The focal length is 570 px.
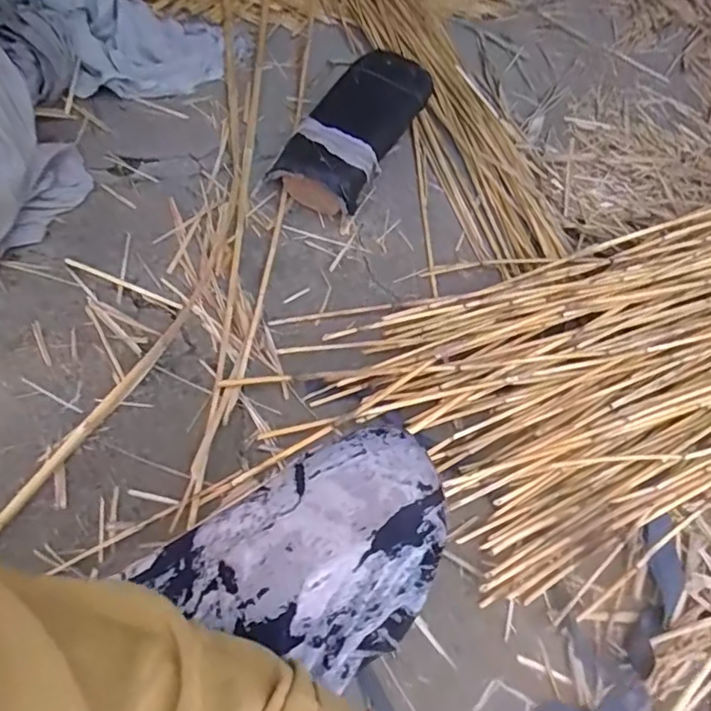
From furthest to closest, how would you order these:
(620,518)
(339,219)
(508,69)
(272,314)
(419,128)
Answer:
1. (508,69)
2. (419,128)
3. (339,219)
4. (272,314)
5. (620,518)

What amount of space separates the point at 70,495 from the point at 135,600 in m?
0.537

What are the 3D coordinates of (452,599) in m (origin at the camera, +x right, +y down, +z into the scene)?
(0.135, 0.338, 0.784)

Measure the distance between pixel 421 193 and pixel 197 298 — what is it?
0.491 meters

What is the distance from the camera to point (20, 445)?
750mm

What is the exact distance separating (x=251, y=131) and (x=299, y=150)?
0.215 metres

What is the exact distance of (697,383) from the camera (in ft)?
2.932

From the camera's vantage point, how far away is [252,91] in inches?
49.76

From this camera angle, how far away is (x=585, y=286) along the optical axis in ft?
3.174

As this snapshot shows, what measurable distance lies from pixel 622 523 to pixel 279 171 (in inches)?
31.88

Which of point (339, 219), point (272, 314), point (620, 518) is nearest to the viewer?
point (620, 518)

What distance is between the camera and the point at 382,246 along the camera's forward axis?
104.6 cm

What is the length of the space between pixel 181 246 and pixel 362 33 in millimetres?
829

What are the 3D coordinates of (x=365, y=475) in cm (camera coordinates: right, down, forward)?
(0.7, 7.9, 37.1)

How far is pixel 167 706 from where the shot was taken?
262 mm

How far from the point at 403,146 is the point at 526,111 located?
35.3cm

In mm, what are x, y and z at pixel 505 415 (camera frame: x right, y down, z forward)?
(232, 93, 874)

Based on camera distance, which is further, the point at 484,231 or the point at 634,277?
the point at 484,231

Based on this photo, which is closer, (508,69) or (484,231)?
(484,231)

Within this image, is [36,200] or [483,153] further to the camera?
[483,153]

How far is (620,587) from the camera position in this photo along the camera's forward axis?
0.805 m

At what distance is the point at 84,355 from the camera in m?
0.836

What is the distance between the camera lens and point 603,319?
93.3 centimetres
